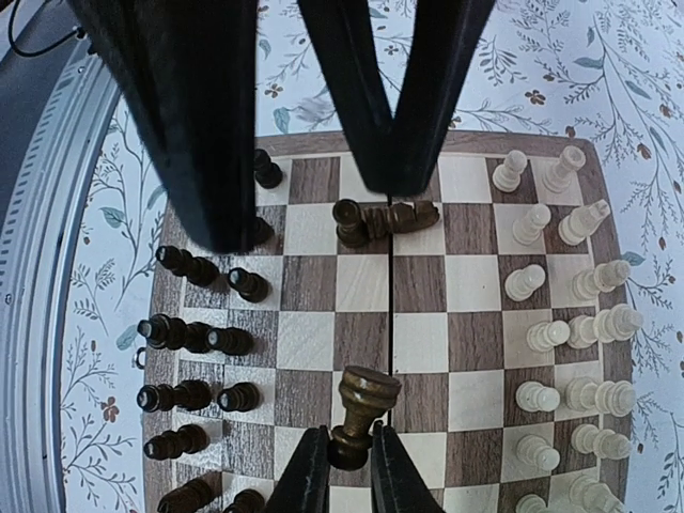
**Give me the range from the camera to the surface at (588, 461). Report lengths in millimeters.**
146

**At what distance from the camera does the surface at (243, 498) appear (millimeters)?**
153

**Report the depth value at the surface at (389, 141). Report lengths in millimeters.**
76

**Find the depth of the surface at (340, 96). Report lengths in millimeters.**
82

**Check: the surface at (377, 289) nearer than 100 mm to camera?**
No.

